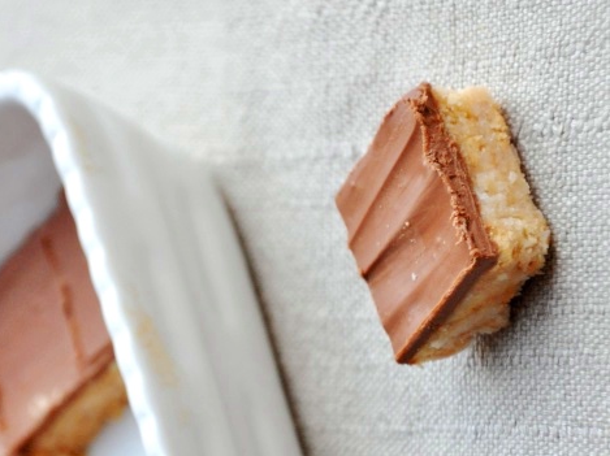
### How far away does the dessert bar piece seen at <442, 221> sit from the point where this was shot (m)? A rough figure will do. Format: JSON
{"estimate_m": 0.25}

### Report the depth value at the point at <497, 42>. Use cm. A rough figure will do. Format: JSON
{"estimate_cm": 27}

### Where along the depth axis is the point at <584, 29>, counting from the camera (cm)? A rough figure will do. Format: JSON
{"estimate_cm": 26}

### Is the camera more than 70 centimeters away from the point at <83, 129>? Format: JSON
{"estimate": false}

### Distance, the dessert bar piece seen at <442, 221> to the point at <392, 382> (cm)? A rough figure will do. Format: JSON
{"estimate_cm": 5}

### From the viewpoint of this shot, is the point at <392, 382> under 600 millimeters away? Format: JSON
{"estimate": true}

